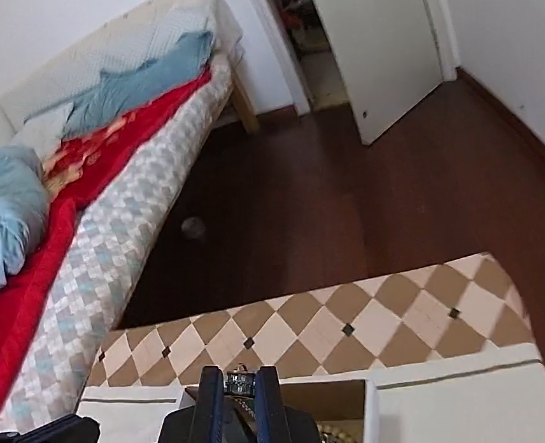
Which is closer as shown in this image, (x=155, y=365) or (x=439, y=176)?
(x=155, y=365)

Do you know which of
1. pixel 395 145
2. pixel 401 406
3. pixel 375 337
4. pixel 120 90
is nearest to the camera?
pixel 401 406

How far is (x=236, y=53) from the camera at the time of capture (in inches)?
77.21

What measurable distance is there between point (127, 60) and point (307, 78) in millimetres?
1318

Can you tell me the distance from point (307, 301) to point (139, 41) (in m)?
1.92

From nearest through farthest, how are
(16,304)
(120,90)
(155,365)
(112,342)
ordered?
(155,365)
(112,342)
(16,304)
(120,90)

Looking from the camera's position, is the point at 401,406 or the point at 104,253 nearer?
the point at 401,406

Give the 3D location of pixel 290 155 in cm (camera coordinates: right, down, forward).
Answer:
(8.8, -31.2, 185.1)

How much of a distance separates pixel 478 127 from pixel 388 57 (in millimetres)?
504

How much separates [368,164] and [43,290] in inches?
50.48

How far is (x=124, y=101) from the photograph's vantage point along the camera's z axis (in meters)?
1.75

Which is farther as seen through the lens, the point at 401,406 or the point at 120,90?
the point at 120,90

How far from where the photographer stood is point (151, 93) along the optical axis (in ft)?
5.55

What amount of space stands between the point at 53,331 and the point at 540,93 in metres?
1.55

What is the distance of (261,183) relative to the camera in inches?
68.29

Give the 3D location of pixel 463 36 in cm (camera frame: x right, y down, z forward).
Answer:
(96.8, -95.6, 165.7)

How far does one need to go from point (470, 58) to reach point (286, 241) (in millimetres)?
1370

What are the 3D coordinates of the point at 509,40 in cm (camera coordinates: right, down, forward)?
(89.7, -71.2, 117.6)

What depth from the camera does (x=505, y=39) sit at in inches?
47.28

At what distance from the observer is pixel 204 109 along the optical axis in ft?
4.63

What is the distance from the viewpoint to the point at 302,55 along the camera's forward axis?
130.56 inches

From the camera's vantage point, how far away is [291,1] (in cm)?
414.6

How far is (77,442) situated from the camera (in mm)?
174
